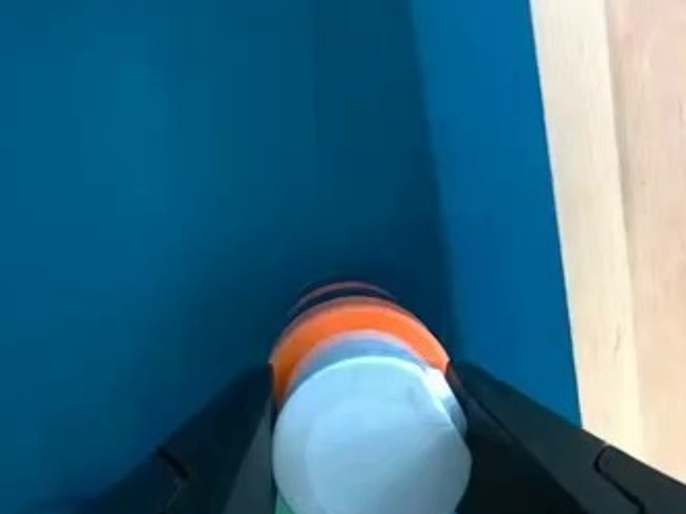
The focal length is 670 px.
Along the camera's viewing axis, the spot at (x=44, y=290) is 19.0 centimetres out.
Along the camera's viewing axis, the spot at (x=637, y=153) is 19.4 centimetres out.
Along the camera's viewing axis, the spot at (x=197, y=159) is 18.9 centimetres out.
